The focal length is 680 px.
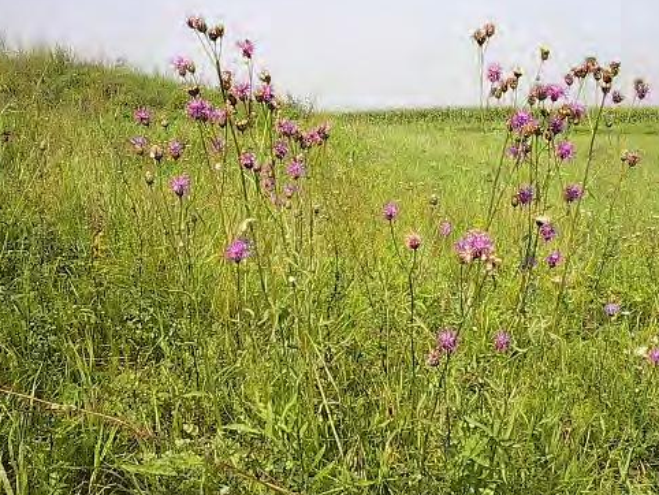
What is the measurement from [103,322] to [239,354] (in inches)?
23.6

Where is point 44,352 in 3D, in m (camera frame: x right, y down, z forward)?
(-0.88, 0.32, 2.13)

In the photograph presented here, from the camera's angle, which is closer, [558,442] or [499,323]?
[558,442]

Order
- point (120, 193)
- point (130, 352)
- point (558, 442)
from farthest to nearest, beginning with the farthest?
point (120, 193)
point (130, 352)
point (558, 442)

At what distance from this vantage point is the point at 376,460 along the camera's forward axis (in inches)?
65.2

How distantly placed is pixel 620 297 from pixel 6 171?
2985mm

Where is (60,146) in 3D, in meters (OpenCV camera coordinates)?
(-1.67, -0.63, 4.26)

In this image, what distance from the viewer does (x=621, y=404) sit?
6.70 feet

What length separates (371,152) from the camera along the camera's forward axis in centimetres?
756

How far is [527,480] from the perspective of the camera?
62.6 inches

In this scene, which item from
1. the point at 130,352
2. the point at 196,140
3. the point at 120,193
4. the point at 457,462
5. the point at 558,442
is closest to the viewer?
the point at 457,462

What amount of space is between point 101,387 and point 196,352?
0.97ft

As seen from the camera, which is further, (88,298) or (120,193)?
(120,193)

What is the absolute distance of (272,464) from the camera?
158 cm

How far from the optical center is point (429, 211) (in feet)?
13.2

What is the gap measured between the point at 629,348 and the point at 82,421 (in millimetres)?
1817

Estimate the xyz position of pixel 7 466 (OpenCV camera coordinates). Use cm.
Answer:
(-82, 56, 178)

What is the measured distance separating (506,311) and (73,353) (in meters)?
1.59

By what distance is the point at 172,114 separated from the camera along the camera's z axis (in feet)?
26.2

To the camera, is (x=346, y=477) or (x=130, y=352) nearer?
(x=346, y=477)

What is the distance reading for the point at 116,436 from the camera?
6.06ft

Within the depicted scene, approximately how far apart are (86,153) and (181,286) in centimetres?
190

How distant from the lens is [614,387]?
2.09 meters
